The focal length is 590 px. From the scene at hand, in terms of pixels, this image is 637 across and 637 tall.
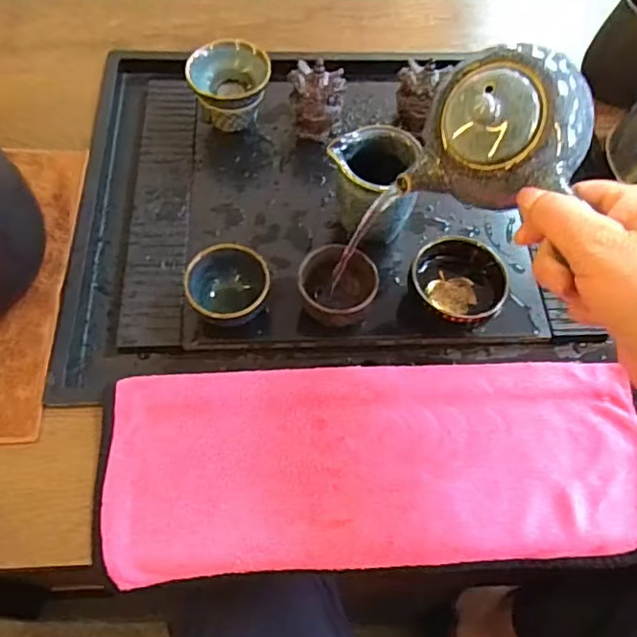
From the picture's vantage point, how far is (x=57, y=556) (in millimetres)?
373

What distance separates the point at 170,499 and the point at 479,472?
0.21 m

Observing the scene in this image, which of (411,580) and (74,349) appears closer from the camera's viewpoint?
(74,349)

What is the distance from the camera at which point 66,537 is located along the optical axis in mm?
379

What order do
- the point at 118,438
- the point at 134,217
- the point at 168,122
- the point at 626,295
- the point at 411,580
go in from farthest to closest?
1. the point at 411,580
2. the point at 168,122
3. the point at 134,217
4. the point at 118,438
5. the point at 626,295

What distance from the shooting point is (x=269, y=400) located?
1.382ft

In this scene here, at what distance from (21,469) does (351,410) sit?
229mm

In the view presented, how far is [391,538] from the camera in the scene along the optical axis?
1.256ft

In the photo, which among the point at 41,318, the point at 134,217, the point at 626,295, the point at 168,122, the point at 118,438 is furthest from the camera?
the point at 168,122

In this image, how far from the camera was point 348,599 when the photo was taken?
2.759 ft

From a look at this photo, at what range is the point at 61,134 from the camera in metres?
0.56

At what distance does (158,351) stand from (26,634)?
1.960 ft

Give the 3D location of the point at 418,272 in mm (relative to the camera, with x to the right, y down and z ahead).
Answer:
(79, -36, 463)

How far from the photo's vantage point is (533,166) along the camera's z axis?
1.066 ft

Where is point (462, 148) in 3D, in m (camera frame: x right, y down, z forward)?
(0.082, -0.097, 0.337)

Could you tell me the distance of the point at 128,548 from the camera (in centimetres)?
37.2

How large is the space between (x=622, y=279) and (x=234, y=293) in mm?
285

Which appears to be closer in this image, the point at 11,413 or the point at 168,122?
the point at 11,413

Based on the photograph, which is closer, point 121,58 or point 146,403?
point 146,403

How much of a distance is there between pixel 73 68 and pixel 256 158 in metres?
0.23

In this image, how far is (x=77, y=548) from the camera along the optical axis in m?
0.38

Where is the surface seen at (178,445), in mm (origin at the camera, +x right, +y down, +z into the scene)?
(-95, 87, 403)

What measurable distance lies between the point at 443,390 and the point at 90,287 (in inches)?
11.66
